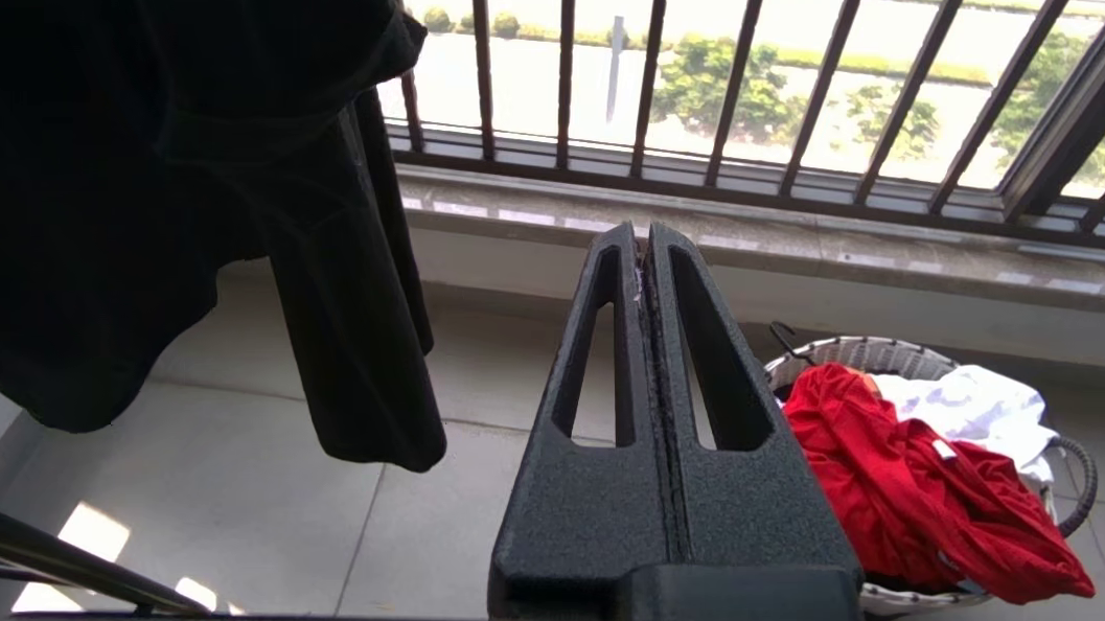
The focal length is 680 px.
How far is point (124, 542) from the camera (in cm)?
108.1
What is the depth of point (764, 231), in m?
1.185
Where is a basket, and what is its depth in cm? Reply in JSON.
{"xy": [874, 355], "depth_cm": 96.9}
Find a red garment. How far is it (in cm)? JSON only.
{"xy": [925, 507], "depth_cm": 74.2}
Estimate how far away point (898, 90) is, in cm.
102.9
